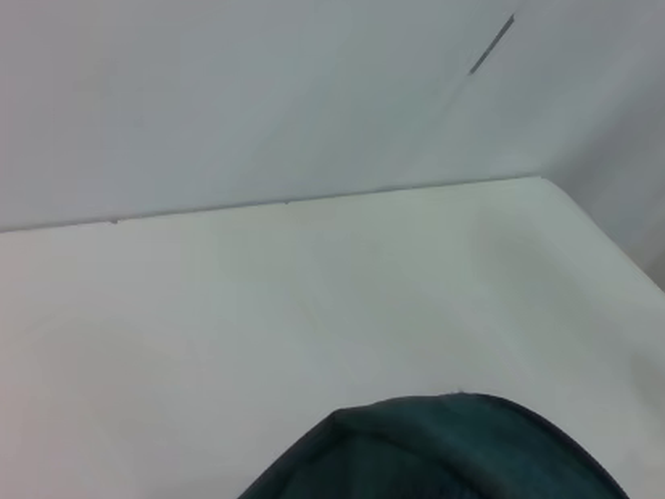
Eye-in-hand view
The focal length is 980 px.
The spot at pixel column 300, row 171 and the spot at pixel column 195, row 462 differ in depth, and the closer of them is the spot at pixel column 195, row 462.
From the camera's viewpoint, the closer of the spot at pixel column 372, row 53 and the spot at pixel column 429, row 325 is the spot at pixel column 372, row 53.
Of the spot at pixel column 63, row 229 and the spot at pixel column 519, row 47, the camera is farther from the spot at pixel column 519, row 47.
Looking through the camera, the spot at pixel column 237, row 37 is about 42.4 centimetres away.
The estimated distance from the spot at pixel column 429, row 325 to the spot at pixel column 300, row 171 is 12.0 centimetres.
